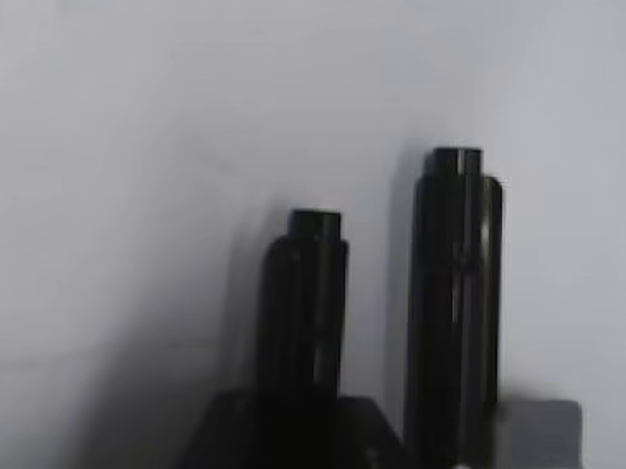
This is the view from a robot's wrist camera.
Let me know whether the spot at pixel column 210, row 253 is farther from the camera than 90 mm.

Yes.

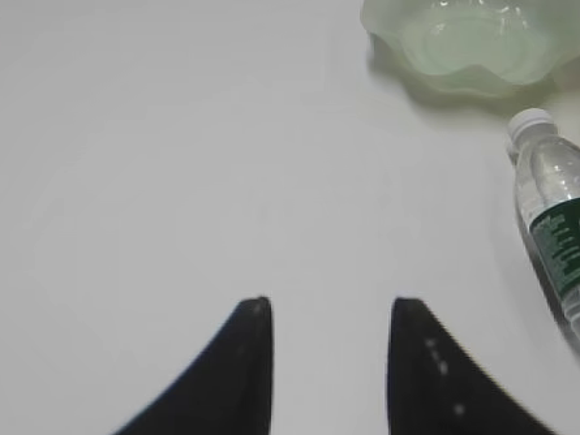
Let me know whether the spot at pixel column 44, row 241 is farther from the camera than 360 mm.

Yes.

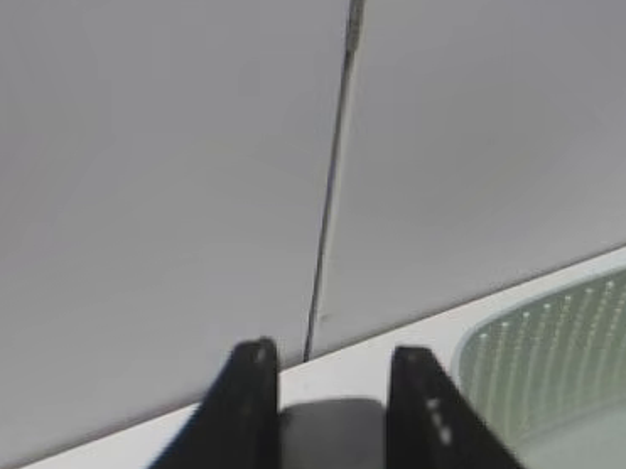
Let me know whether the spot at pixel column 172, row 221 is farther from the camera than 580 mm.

No.

